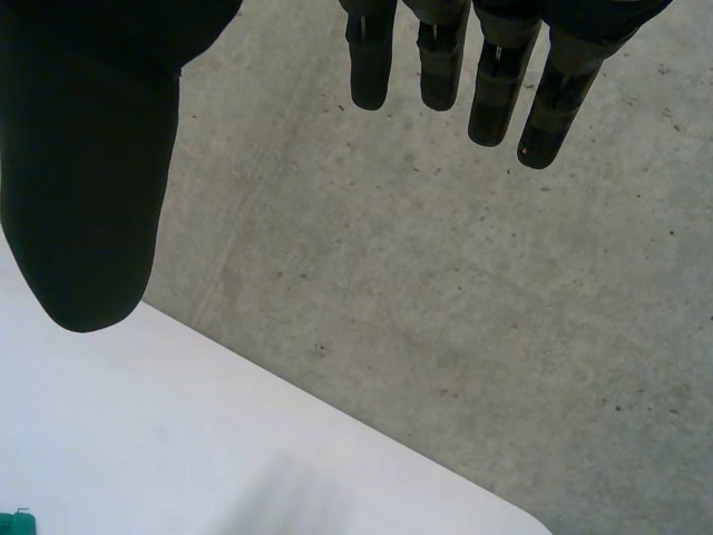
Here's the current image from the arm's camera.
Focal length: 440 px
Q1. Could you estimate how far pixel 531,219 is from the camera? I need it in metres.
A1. 0.64 m

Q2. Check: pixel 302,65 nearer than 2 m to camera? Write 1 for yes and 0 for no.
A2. 1

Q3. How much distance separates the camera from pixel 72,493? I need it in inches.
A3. 14 in

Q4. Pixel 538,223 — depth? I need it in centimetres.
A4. 63 cm

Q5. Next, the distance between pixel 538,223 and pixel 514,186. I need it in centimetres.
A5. 6 cm

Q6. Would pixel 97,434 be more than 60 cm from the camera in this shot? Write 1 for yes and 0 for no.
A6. 0

